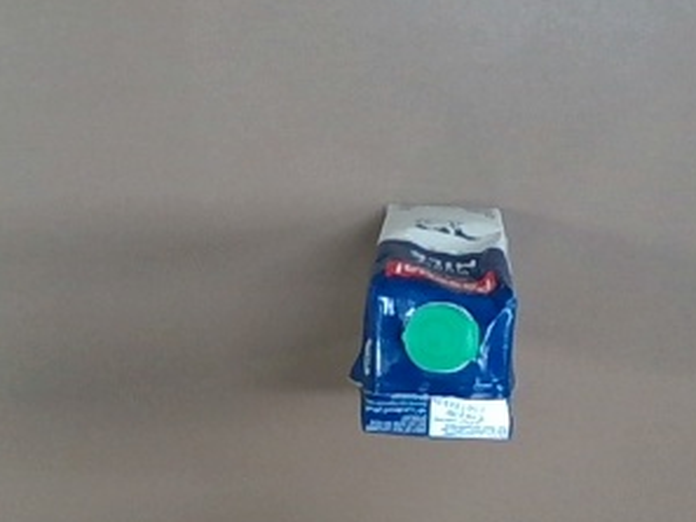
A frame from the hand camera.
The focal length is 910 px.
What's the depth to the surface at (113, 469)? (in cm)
66.2 centimetres.
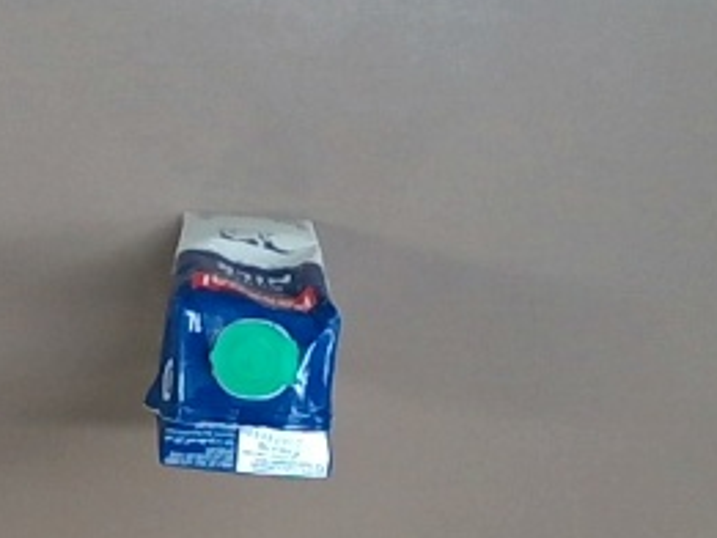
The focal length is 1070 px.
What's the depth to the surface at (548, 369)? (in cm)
66.3 centimetres.
